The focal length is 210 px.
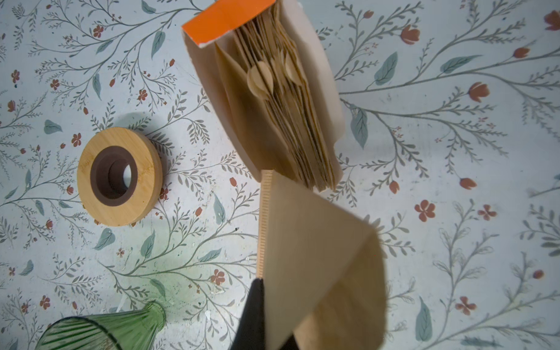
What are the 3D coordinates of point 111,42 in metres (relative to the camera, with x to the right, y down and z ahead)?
(-0.213, -0.156, 0.241)

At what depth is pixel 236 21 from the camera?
4.01 inches

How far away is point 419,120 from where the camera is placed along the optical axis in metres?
0.195

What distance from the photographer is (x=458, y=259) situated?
0.188 meters

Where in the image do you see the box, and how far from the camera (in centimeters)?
(233,17), 10.1 centimeters

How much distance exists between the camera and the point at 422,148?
0.194m

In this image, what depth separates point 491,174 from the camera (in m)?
0.187

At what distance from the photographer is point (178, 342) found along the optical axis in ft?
0.723

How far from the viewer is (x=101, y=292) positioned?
235 millimetres

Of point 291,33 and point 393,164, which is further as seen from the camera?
point 393,164

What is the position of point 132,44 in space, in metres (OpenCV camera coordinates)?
(-0.181, -0.150, 0.237)

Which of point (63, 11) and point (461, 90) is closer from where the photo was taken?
point (461, 90)

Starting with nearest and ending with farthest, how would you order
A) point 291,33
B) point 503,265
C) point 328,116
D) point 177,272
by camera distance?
point 291,33 → point 328,116 → point 503,265 → point 177,272

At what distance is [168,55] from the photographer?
23.0 cm

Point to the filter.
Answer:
[315,264]

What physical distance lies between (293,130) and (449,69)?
0.166m

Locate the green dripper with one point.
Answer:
(104, 337)

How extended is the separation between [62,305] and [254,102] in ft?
1.143

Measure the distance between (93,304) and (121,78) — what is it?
0.262 m

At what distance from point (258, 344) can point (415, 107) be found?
0.704 feet
